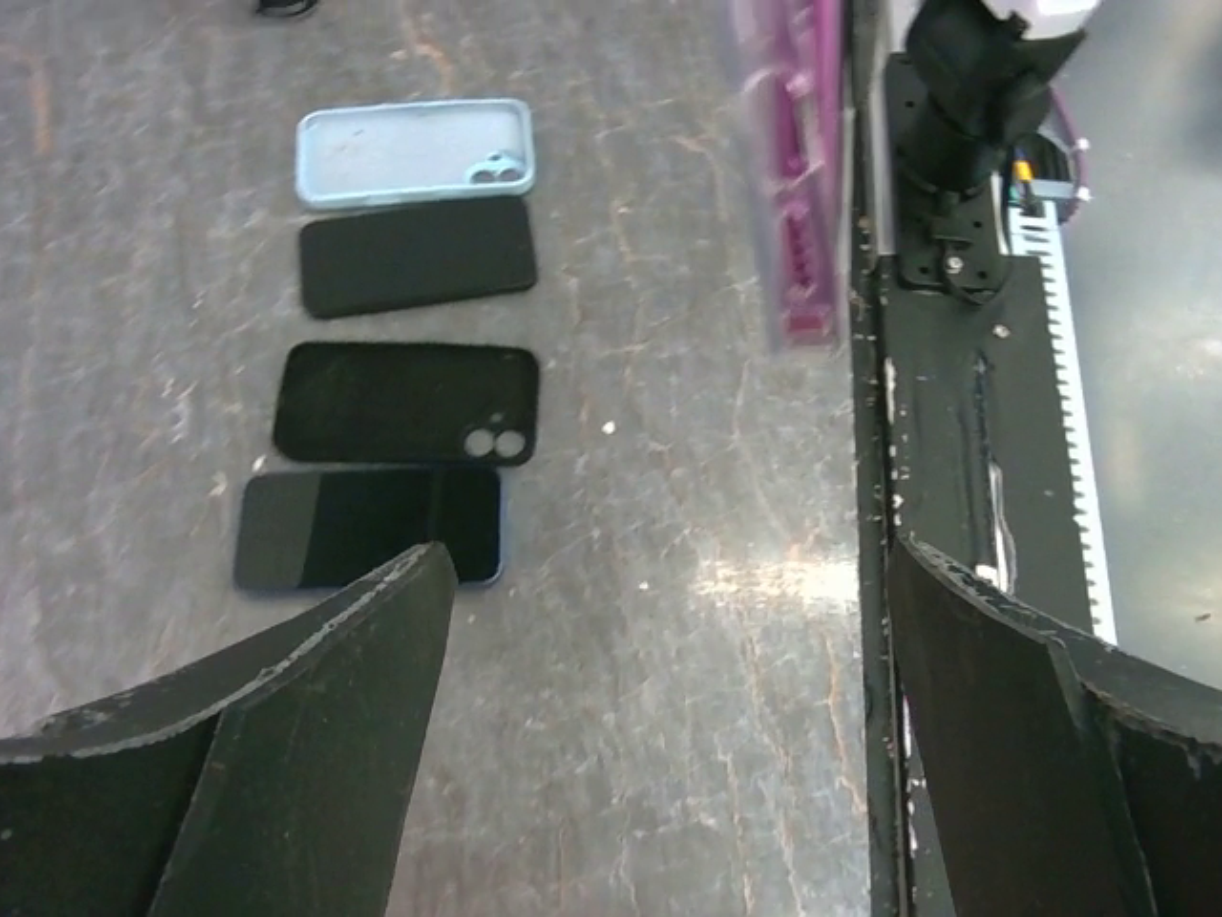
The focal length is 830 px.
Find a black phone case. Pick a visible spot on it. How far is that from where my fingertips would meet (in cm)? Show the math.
Where the fingertips would meet: pixel (671, 564), depth ≈ 14.9 cm
Black phone case: pixel (384, 402), depth ≈ 49.1 cm
Forward = object depth - fingertip depth = 49.1 - 14.9 = 34.2 cm
Right of the fingertips ≈ -17.5 cm
Down from the fingertips ≈ -5.3 cm
Distance = √(forward² + right² + down²) = √(34.2² + (-17.5)² + (-5.3)²) = 38.8 cm
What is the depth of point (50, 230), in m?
0.52
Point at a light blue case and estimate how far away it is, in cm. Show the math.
Position in the image: (417, 151)
Edges: (296, 162), (532, 143)
Size in the image = √((532 - 296)² + (162 - 143)²) = 237 px
True size ≈ 15.7 cm
Depth = focal length × true size / size in the image = 830 × 15.7 / 237 = 55.0 cm
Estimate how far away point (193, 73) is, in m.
0.57
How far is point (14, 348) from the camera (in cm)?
49.0
